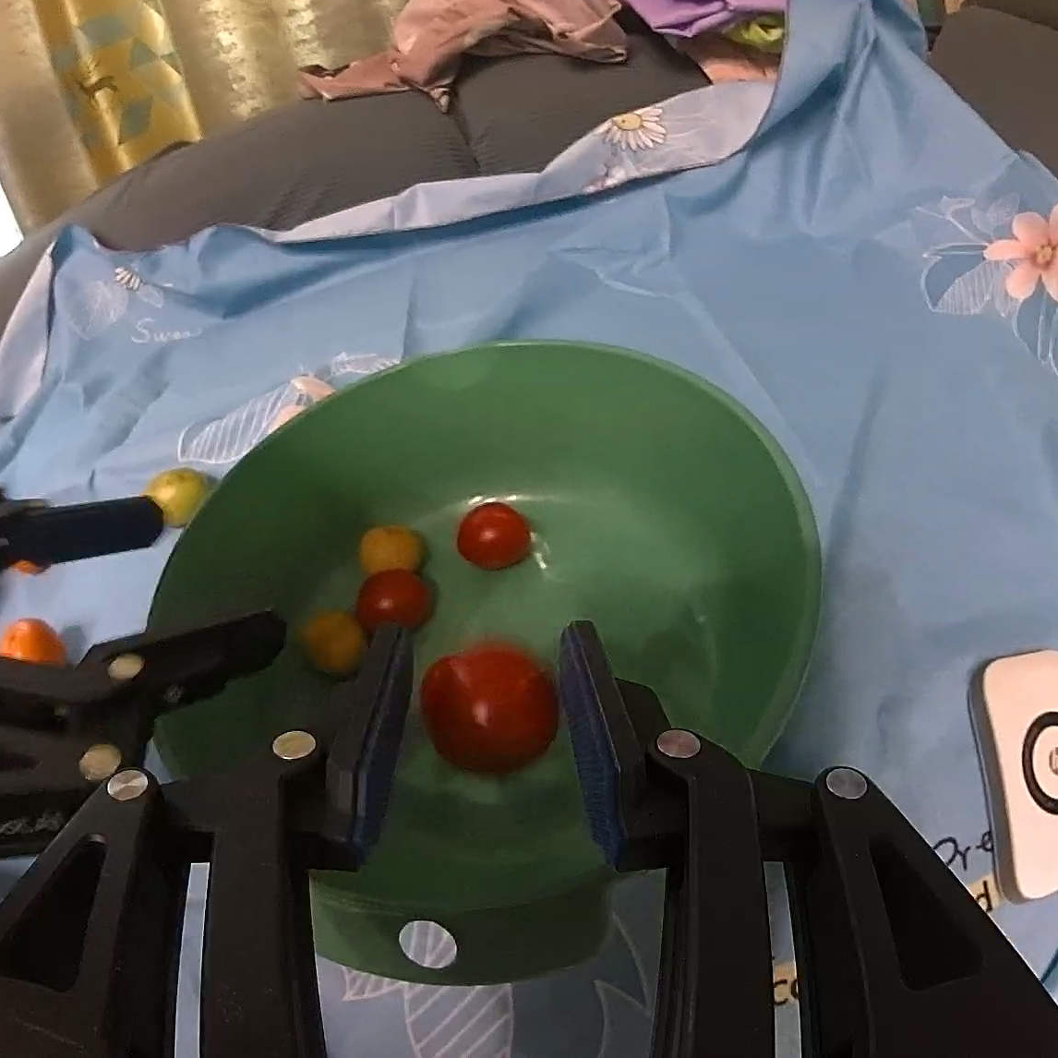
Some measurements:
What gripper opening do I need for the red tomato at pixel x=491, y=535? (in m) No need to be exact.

Just about 0.03 m.

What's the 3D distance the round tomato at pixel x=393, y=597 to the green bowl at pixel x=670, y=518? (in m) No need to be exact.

Roughly 0.11 m in a straight line.

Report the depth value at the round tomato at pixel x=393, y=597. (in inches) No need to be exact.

It's about 9 in away.

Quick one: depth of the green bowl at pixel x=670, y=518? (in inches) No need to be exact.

8 in.

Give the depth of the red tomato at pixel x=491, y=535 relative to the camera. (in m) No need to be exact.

0.23 m, roughly.

